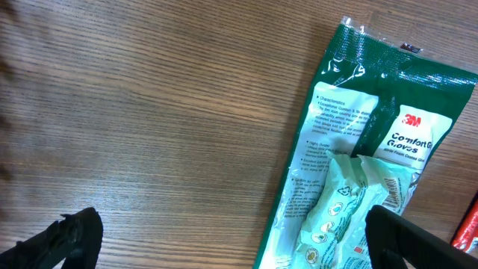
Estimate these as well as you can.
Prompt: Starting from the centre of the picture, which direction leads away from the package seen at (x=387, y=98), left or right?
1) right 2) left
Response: 2)

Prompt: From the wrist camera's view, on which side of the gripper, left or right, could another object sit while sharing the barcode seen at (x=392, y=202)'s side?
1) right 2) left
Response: 1)

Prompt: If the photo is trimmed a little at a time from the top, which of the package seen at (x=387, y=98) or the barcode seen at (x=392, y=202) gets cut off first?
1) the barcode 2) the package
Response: 2)

